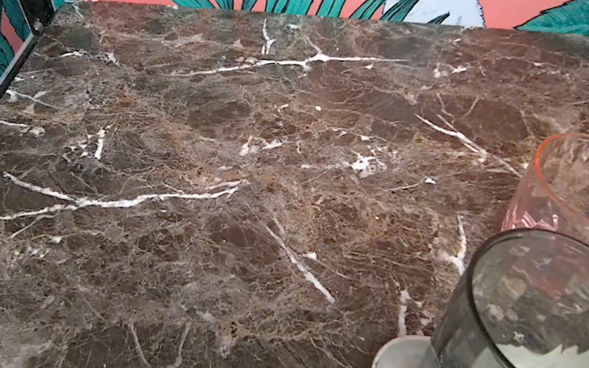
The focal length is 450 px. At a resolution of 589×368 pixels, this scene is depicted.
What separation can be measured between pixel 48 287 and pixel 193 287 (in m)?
0.12

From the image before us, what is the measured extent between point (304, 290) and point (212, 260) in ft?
0.26

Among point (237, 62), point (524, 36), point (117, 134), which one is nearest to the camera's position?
point (117, 134)

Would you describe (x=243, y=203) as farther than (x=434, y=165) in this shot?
No

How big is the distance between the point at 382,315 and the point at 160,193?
218mm

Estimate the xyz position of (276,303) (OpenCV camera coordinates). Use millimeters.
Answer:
(-17, 88, 362)

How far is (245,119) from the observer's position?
48.1 cm

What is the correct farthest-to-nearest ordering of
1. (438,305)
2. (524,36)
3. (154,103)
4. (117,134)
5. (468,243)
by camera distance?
(524,36), (154,103), (117,134), (468,243), (438,305)

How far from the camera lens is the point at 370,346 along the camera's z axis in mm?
349

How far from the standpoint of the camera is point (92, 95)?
0.49m

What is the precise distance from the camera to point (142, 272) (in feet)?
1.20

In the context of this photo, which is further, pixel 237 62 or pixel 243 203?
pixel 237 62

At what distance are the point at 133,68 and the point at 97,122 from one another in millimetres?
89

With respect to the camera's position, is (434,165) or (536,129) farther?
(536,129)

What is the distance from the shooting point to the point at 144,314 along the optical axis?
346 mm

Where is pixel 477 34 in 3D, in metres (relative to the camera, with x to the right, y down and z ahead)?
(0.228, -0.179, 0.603)

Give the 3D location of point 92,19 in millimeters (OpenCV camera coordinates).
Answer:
(-270, -205, 573)

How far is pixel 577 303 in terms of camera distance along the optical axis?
251 millimetres

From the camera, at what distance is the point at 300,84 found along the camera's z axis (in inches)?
20.53

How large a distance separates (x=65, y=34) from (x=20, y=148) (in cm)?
18.5

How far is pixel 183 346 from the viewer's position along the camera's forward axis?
0.34 m

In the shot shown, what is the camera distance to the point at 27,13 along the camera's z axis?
60.0cm

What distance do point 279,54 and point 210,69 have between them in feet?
0.28
